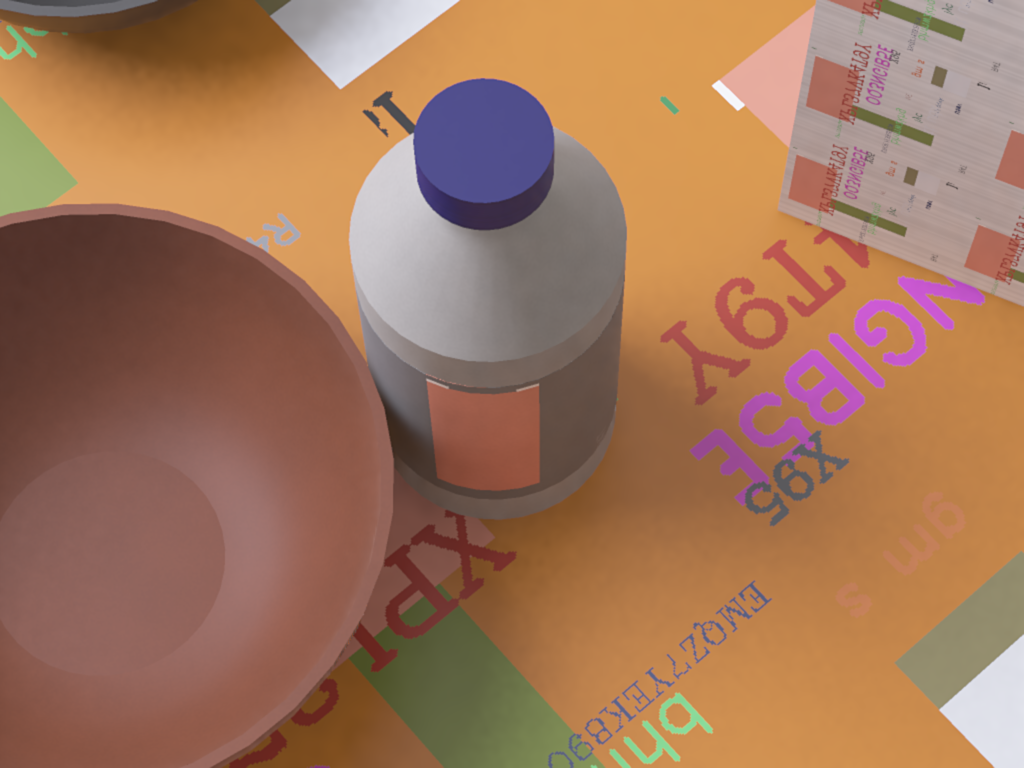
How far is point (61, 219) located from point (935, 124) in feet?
0.72

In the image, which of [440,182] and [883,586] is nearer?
[440,182]

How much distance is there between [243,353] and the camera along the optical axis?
65.4 centimetres

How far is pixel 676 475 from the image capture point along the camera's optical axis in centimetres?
66.5

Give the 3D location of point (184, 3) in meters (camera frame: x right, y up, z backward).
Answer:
(-0.089, 0.103, -0.687)

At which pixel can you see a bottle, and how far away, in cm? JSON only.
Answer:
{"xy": [491, 302], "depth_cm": 55.7}

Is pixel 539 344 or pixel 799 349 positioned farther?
pixel 799 349

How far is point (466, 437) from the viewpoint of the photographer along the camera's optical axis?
60.9 cm

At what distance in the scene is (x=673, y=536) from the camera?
2.159 feet

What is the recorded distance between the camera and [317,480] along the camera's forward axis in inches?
25.38

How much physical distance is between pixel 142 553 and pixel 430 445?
8.6 centimetres

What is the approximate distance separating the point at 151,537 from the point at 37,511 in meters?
0.03

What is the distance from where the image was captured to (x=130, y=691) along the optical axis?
638mm

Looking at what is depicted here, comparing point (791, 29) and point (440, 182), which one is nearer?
point (440, 182)

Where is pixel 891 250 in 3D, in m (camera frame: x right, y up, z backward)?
(0.103, 0.036, -0.686)

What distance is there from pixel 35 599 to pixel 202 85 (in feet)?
0.52

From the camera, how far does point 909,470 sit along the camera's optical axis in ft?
2.18

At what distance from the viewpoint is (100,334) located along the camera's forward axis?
2.170ft
